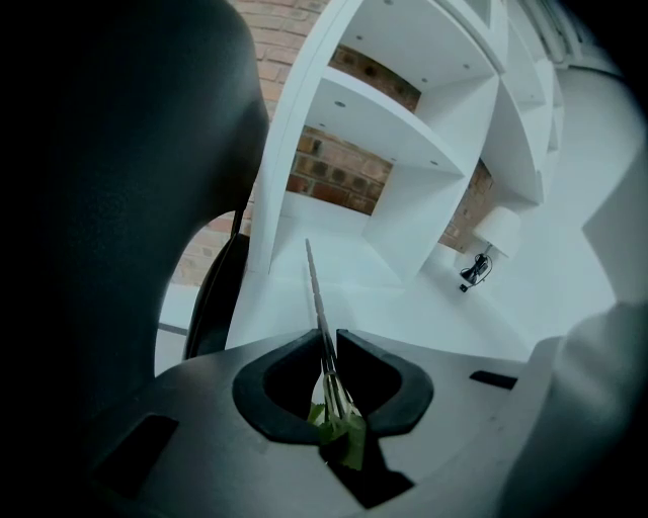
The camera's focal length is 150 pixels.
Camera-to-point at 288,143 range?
About 12.4 centimetres.
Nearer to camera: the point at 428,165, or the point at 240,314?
Should be the point at 240,314.
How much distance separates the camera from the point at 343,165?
41.5 centimetres, roughly.
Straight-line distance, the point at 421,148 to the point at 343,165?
Looks like 27.5 centimetres.
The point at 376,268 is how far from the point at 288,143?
Roughly 27.1 centimetres.
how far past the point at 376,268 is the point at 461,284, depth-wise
Around 12.5 centimetres, I think.
